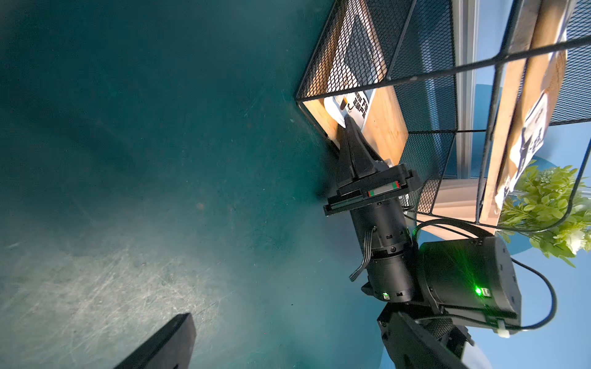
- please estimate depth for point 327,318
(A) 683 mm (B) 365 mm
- (B) 365 mm
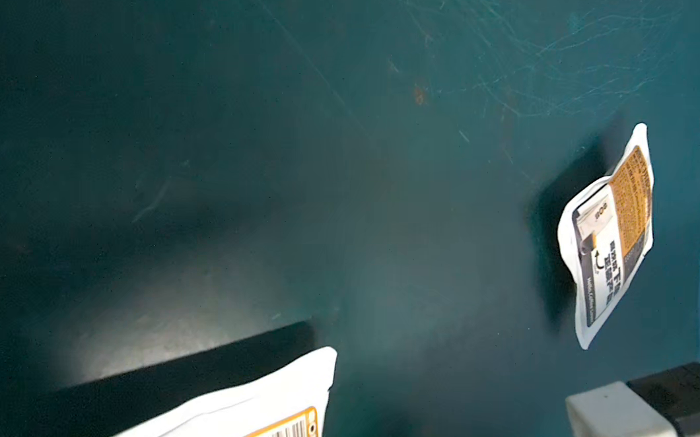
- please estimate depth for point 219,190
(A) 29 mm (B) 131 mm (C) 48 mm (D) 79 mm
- (B) 131 mm
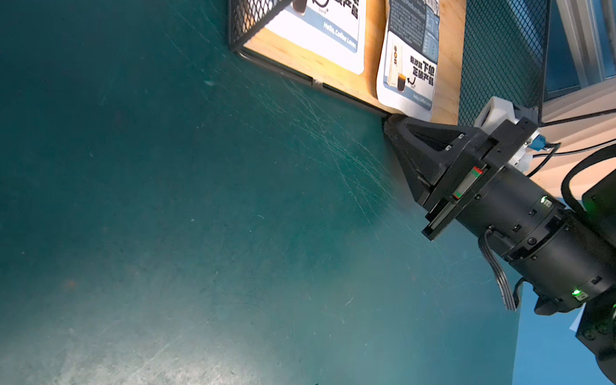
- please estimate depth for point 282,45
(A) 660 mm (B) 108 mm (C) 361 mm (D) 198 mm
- (D) 198 mm
